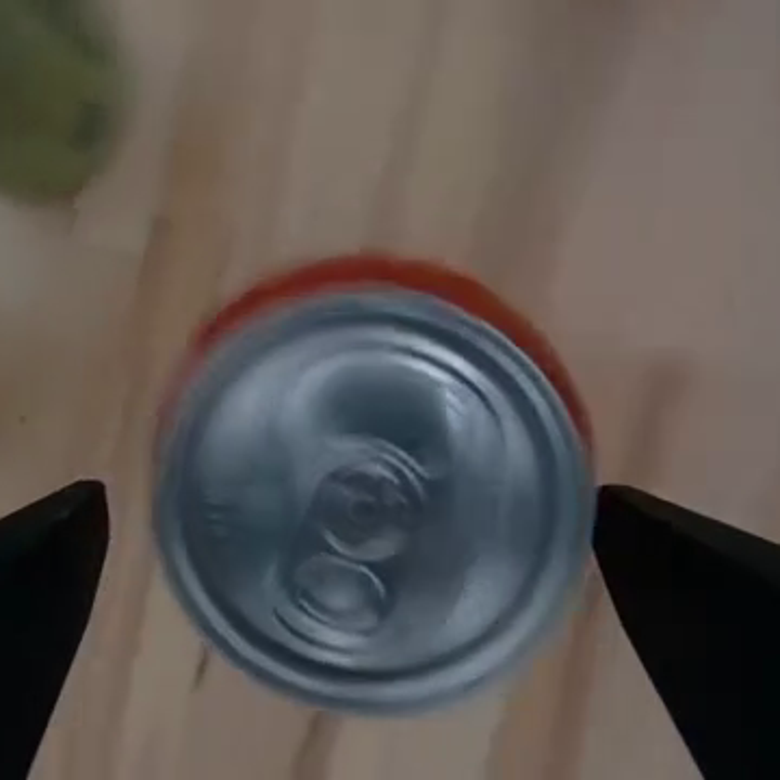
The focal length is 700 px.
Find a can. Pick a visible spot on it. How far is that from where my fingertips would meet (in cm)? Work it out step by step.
Where the fingertips would meet: pixel (360, 519), depth ≈ 11.0 cm
Can: pixel (373, 512), depth ≈ 8.8 cm
Forward = object depth - fingertip depth = 8.8 - 11.0 = -2.2 cm
Right of the fingertips ≈ 0.0 cm
Down from the fingertips ≈ -0.5 cm
Distance = √(forward² + right² + down²) = √((-2.2)² + 0.0² + (-0.5)²) = 2.3 cm
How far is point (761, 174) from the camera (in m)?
0.187
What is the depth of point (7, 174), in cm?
17.9
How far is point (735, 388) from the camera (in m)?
0.194
